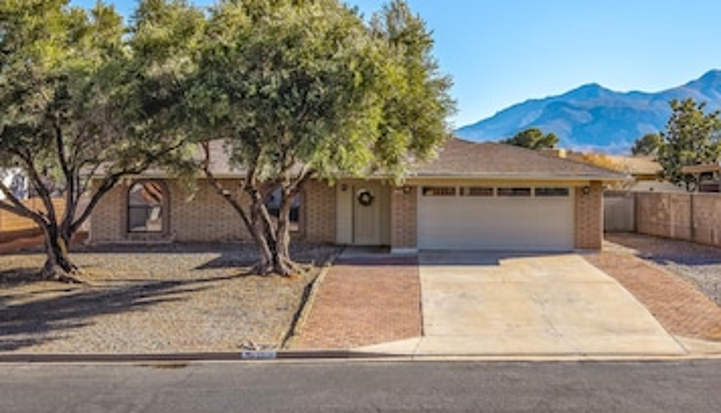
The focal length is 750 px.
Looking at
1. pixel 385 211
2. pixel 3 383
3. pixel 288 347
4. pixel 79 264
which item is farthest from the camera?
pixel 385 211

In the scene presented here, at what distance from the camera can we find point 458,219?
23.0m

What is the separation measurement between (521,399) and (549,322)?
4731 mm

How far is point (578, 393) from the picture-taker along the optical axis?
31.0 feet

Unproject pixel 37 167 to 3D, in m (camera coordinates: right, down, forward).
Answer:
(-7.99, -0.97, 18.14)

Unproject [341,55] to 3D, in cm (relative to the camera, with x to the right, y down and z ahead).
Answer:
(-36, -277, 1356)

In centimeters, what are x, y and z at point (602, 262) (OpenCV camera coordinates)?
(633, 143, 2025)

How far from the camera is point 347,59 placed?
13.6 metres

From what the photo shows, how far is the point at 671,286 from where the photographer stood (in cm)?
1658

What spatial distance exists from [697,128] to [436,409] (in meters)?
31.3

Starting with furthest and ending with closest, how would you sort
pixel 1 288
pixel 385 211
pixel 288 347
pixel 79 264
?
pixel 385 211 → pixel 79 264 → pixel 1 288 → pixel 288 347

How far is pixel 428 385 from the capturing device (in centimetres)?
981

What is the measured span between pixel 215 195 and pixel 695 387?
17.1 m

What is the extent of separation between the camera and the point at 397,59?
15671 millimetres

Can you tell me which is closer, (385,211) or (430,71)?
(430,71)

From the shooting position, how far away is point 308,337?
40.3 feet

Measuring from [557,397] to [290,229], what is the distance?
16.1m

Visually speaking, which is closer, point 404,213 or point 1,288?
point 1,288

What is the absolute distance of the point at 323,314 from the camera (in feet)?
45.6

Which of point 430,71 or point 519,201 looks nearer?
point 430,71

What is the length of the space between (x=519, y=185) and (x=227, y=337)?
42.5 ft

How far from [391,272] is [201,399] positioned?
1003 centimetres

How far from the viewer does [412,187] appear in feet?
74.5
